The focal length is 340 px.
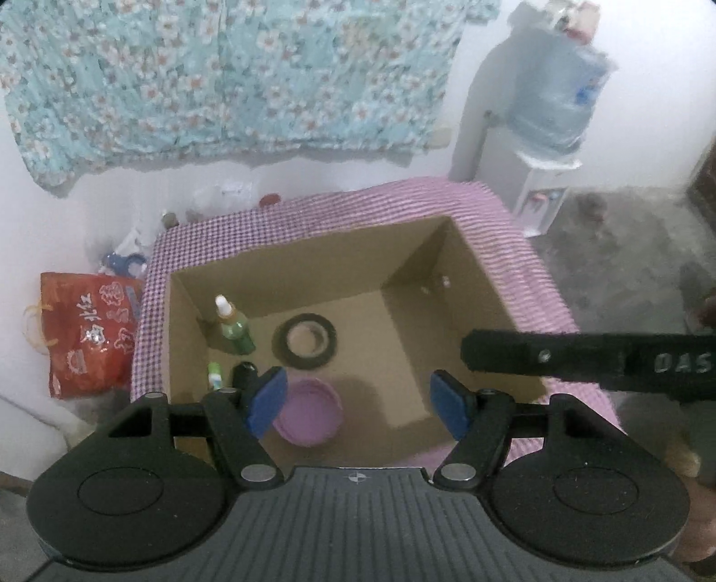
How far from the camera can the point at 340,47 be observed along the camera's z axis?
0.664 metres

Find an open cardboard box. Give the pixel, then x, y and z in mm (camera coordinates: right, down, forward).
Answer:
(290,278), at (-71, -13, 358)

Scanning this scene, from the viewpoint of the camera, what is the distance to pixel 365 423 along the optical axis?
32.5cm

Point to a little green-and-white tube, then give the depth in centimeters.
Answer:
[215,375], 33.3 centimeters

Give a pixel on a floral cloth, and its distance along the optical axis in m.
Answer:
(223,71), 0.628 m

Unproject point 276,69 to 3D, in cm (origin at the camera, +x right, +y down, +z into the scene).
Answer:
(-19.2, -52.6, 66.7)

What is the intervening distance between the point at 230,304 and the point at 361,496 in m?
0.283

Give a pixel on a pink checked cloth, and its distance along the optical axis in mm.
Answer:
(403, 202), 503 mm

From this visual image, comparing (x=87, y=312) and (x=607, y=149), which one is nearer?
(x=87, y=312)

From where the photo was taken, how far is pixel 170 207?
904 mm

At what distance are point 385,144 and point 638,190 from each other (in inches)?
66.75

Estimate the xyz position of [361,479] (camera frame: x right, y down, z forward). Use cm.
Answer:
(0.1, 3.8, 6.1)

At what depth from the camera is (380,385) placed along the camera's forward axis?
0.350 m

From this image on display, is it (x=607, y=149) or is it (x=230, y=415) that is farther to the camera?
(x=607, y=149)

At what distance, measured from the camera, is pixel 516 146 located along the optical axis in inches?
34.67

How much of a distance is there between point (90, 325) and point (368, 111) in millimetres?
875

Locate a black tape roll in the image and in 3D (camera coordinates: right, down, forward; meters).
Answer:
(279,337), at (-0.086, 0.051, 0.364)

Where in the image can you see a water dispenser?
[552,103]

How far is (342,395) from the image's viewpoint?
0.342 metres

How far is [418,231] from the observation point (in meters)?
0.355

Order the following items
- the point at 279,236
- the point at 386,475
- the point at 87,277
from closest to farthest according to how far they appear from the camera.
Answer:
the point at 386,475 → the point at 279,236 → the point at 87,277

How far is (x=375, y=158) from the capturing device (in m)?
0.989

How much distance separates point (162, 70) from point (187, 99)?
10.6 cm
